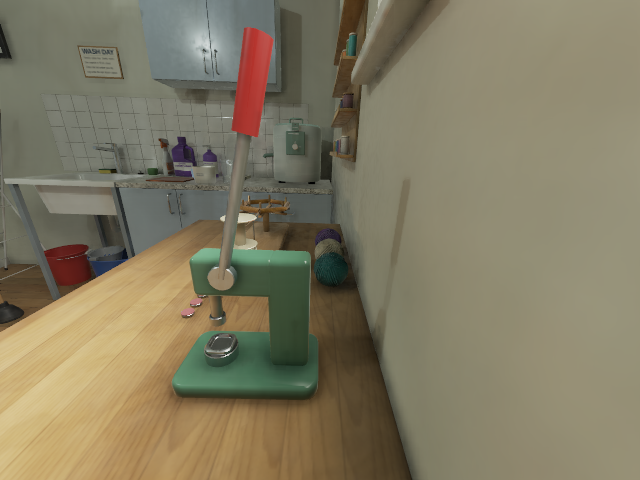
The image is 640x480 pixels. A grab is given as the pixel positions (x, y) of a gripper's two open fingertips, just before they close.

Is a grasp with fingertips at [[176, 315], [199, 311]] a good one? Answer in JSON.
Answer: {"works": true}

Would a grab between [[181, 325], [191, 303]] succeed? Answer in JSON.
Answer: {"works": false, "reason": "blocked"}

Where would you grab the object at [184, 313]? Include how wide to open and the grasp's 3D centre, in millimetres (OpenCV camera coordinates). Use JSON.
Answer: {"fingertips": [[173, 319], [201, 311]], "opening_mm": 49, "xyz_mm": [-262, 149, 485]}

